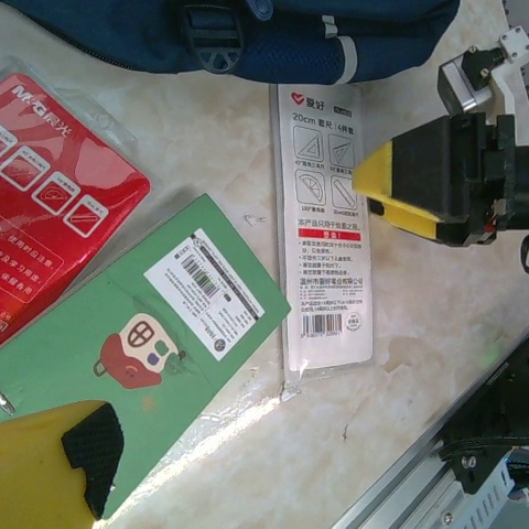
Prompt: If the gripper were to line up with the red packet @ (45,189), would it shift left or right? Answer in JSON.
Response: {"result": "left"}

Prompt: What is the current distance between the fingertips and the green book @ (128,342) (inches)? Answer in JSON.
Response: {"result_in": 6.1}

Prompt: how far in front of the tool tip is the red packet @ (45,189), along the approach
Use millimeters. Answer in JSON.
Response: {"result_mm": 129}

